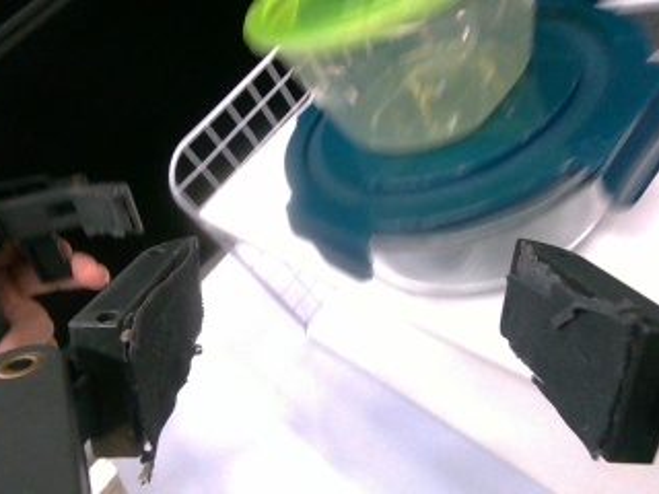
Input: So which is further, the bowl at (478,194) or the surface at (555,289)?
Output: The bowl at (478,194)
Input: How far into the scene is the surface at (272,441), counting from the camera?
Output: 43.1 cm
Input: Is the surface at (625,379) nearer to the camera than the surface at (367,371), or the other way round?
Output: The surface at (625,379)
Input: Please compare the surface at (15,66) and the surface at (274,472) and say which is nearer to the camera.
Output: The surface at (274,472)
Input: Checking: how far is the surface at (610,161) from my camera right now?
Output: 14.1 cm
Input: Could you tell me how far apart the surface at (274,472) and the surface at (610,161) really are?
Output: 38.3 cm
